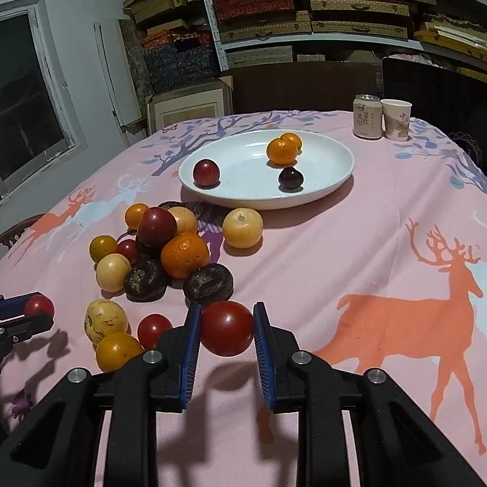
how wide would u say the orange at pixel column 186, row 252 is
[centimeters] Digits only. 4.5
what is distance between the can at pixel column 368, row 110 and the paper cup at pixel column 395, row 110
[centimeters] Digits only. 6.1
